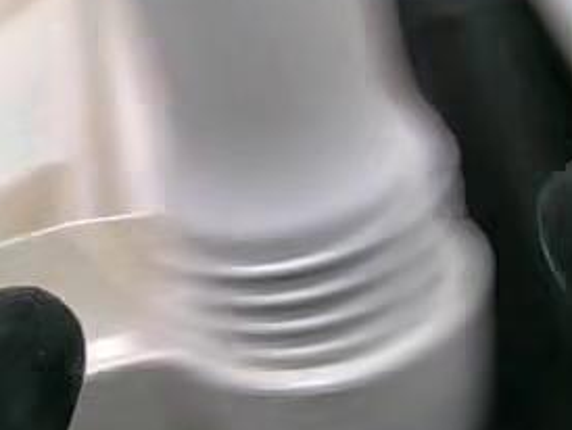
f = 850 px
Prompt: please estimate depth for the surface at (399, 387)
Answer in millimeters.
Response: 165

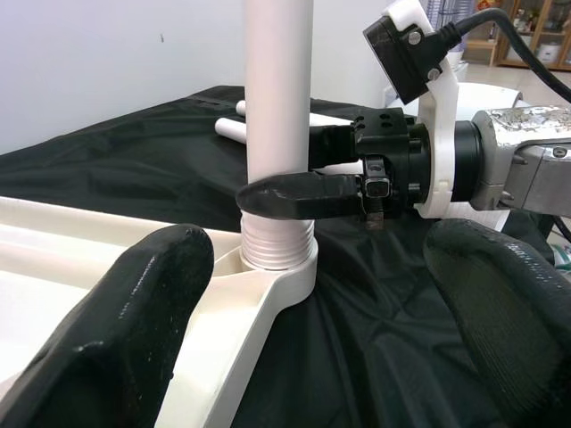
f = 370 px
Prompt: please estimate depth for the surface at (299, 47)
Answer in millimeters.
Response: 183

